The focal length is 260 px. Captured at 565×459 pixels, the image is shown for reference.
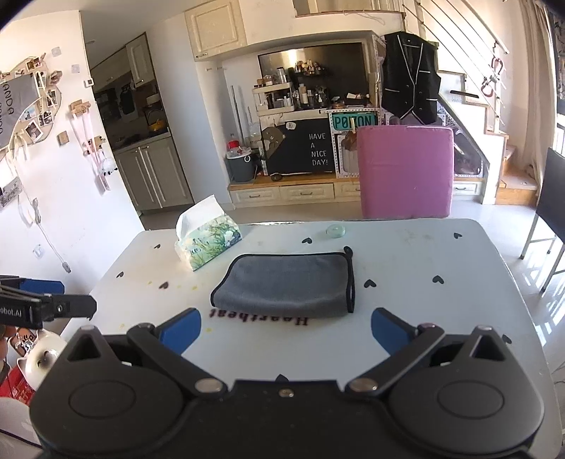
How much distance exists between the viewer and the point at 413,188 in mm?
1798

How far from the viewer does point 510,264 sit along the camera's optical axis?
1.357 metres

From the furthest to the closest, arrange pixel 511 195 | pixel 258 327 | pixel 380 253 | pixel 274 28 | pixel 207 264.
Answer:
pixel 511 195 > pixel 274 28 > pixel 207 264 > pixel 380 253 > pixel 258 327

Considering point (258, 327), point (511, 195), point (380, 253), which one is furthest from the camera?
point (511, 195)

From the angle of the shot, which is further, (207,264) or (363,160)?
(363,160)

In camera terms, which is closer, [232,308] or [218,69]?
[232,308]

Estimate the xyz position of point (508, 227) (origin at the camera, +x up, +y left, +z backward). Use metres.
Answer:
(0.147, -1.879, -1.648)

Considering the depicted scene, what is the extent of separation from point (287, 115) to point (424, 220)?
1687 millimetres

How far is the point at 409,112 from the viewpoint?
1631mm

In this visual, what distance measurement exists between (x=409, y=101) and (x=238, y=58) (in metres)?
1.616

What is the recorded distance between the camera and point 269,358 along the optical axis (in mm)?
441

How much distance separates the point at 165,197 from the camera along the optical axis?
2.651m

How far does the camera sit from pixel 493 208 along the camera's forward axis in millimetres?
1872

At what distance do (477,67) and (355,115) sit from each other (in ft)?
3.787

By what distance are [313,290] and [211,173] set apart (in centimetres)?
211.3

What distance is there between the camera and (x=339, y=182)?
7.151 feet

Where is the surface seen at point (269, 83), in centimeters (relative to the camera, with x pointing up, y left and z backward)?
(133.7, 15.7, -188.6)

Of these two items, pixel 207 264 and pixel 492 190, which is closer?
pixel 207 264

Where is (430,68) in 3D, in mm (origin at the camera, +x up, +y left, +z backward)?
(1278, -1034, -1370)

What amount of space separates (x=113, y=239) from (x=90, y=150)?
497 mm

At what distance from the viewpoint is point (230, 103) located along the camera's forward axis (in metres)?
2.312

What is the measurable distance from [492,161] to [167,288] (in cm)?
252.5

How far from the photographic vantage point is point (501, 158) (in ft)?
5.449
